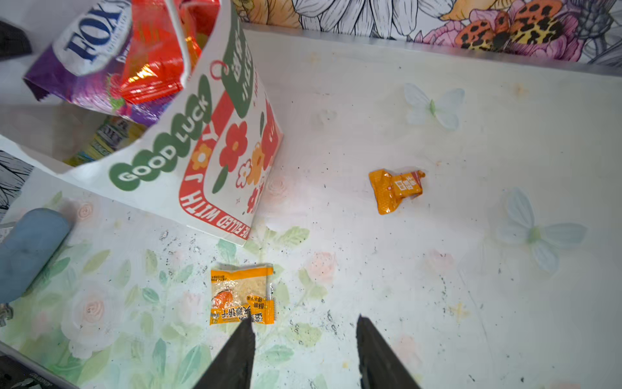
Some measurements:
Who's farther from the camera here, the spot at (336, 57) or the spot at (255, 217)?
spot at (336, 57)
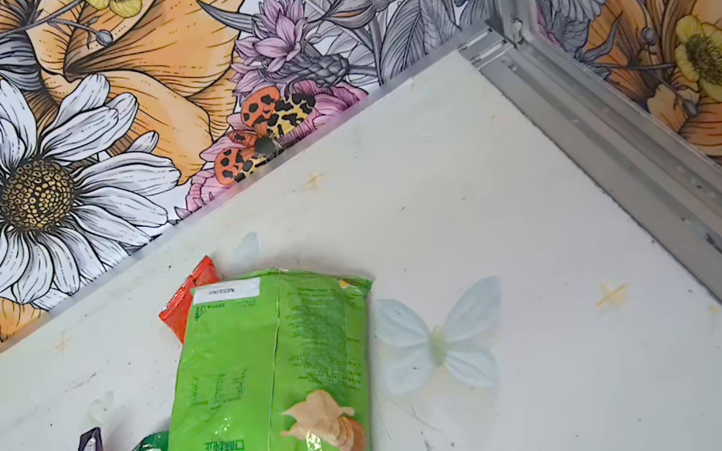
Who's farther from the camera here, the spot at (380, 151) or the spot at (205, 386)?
spot at (380, 151)
